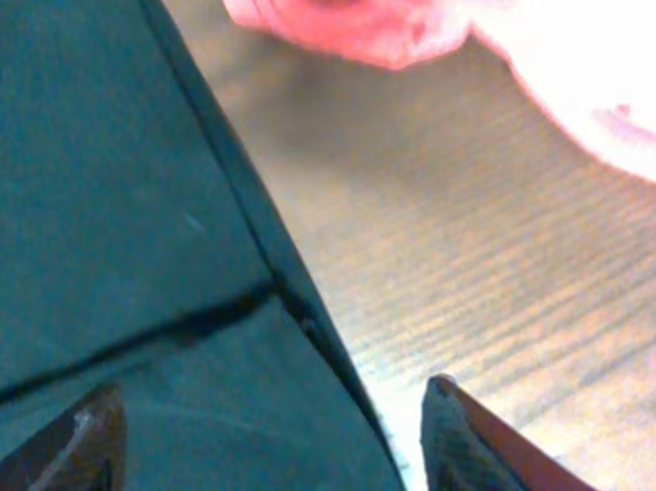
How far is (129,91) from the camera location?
21.6 centimetres

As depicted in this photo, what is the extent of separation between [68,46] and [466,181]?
17.7 centimetres

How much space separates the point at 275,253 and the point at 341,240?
1.09 inches

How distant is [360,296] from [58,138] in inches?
5.69

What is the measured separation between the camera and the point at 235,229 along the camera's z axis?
0.22 meters

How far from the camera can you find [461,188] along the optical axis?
0.22 metres

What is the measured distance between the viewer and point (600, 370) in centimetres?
22.8

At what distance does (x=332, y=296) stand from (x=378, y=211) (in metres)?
0.04

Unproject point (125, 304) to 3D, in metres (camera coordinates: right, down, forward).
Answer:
(-0.085, 0.025, 0.218)

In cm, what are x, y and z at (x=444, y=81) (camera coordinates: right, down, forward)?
(4.7, -6.8, 22.3)

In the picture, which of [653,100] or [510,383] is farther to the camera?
[510,383]

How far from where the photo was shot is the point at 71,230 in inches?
8.52

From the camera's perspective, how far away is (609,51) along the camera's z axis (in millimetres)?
194

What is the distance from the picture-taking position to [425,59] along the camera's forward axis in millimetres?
221

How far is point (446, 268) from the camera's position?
0.736 feet

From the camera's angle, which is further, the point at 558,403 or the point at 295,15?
the point at 558,403

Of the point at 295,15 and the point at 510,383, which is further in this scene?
the point at 510,383

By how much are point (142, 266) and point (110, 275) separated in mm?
14

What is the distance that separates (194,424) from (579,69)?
0.20 metres

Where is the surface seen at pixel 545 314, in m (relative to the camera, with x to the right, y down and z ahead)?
(0.087, 0.028, 0.226)

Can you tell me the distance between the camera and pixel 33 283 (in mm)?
216
